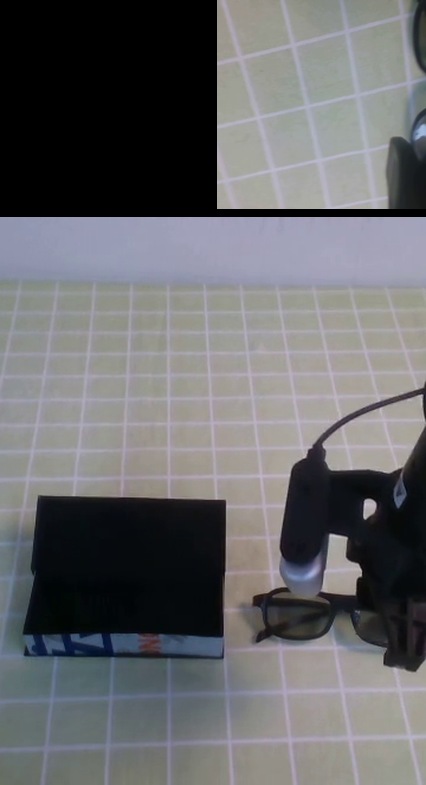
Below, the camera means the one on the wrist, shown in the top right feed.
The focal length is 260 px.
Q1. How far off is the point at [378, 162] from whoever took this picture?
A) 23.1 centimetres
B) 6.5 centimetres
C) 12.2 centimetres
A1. A) 23.1 centimetres

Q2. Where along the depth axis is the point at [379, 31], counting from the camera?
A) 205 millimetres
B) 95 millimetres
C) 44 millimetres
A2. A) 205 millimetres

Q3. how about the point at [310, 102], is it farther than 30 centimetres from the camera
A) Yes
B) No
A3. B) No

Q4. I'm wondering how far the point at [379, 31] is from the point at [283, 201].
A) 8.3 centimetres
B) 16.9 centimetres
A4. B) 16.9 centimetres

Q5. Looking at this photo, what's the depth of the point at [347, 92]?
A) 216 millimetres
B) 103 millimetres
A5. A) 216 millimetres

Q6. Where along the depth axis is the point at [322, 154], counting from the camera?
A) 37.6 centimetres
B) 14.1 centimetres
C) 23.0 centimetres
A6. C) 23.0 centimetres

